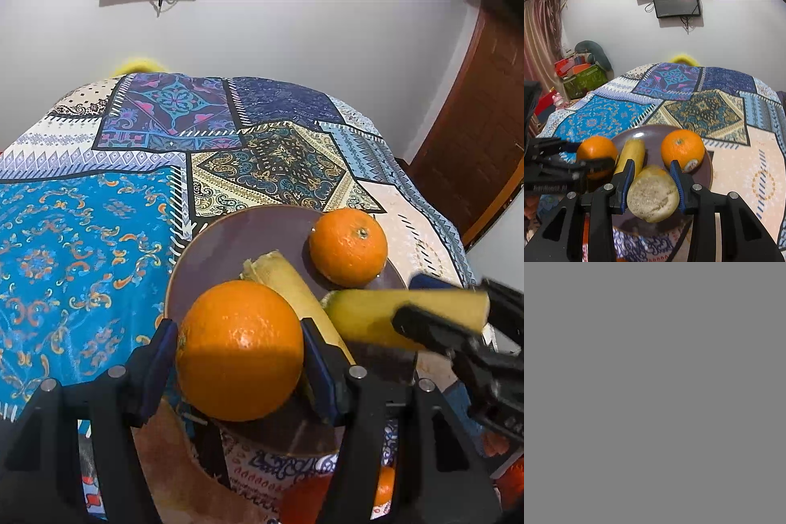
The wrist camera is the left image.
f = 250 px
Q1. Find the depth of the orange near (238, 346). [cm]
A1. about 9.0 cm

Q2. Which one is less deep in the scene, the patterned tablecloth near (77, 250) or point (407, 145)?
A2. the patterned tablecloth near (77, 250)

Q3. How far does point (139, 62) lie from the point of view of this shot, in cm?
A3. about 71.2 cm

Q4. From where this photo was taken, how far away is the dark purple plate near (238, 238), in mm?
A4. about 189 mm

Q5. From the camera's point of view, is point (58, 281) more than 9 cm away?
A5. yes

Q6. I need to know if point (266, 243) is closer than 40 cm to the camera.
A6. yes

